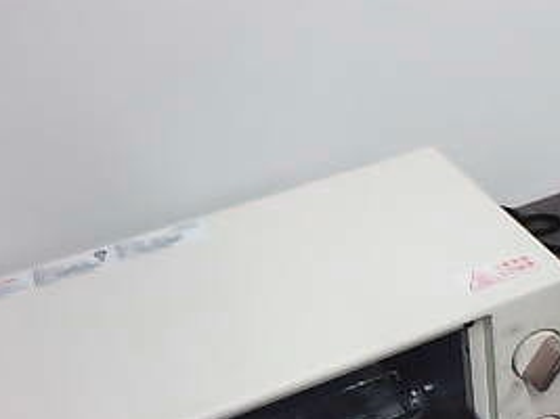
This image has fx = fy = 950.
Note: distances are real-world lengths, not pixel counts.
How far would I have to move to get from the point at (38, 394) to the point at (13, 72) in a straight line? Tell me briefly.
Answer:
They're about 329 mm apart.
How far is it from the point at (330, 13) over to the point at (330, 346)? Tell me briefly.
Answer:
roughly 397 mm
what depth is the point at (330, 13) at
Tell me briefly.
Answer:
The point at (330, 13) sits about 845 mm away.
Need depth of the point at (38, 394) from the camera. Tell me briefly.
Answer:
I'd say 551 mm.
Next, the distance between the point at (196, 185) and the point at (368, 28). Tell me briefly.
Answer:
Somewhere around 210 mm.
